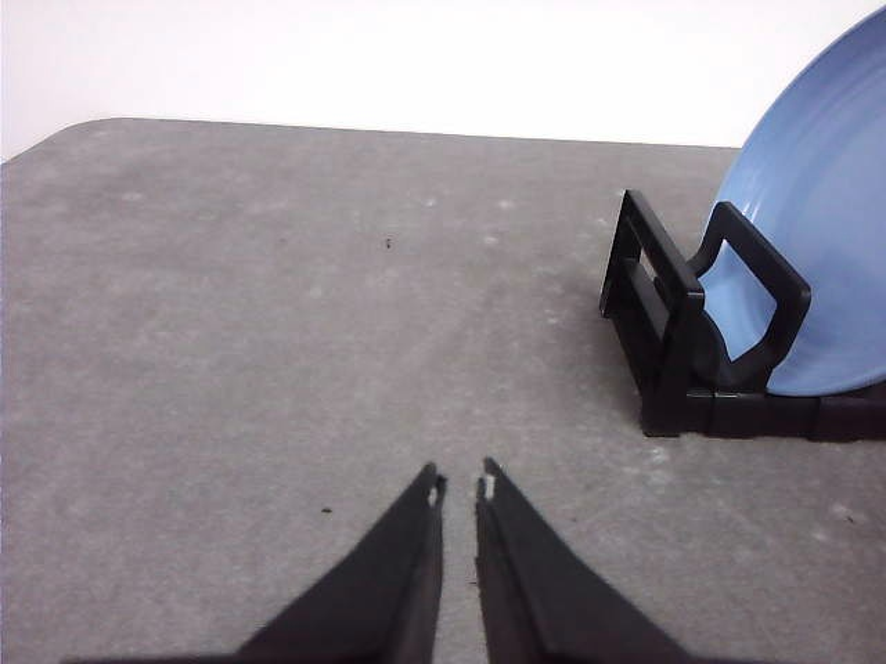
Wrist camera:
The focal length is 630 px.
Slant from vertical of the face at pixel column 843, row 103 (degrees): 5
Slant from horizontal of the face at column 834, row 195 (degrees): 67
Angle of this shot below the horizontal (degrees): 33
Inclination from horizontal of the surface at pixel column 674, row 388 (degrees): 87
